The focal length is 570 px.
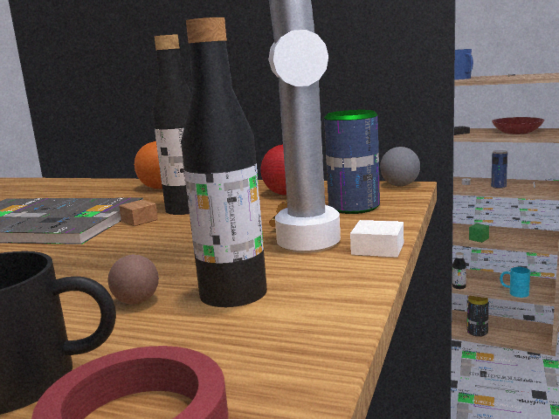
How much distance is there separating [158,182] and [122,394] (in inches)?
21.95

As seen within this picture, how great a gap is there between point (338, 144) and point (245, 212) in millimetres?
259

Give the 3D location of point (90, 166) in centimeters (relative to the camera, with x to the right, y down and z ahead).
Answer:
(-43.8, -10.0, 131.2)

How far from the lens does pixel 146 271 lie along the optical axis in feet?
1.574

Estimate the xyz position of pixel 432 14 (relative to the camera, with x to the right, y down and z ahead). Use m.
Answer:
(0.264, -0.336, 0.976)

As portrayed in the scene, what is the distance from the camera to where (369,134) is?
26.78 inches

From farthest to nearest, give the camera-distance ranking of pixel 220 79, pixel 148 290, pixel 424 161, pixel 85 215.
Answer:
pixel 424 161, pixel 85 215, pixel 148 290, pixel 220 79

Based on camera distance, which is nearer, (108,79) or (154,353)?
(154,353)

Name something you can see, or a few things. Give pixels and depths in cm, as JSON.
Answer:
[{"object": "book", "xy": [58, 219], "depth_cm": 72.9}, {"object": "ball", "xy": [400, 166], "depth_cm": 78.9}, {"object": "bottle", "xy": [221, 176], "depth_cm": 44.4}]

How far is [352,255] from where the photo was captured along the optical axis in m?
0.570

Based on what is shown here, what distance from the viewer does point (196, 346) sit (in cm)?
41.5

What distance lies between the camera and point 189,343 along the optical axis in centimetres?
42.0

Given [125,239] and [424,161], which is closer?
[125,239]

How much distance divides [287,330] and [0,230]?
0.450 meters

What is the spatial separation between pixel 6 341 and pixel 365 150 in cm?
45.9

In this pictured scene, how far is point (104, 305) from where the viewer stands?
1.237 ft

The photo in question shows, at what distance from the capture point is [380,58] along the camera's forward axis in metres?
1.025

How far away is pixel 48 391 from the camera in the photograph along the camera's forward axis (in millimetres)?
329
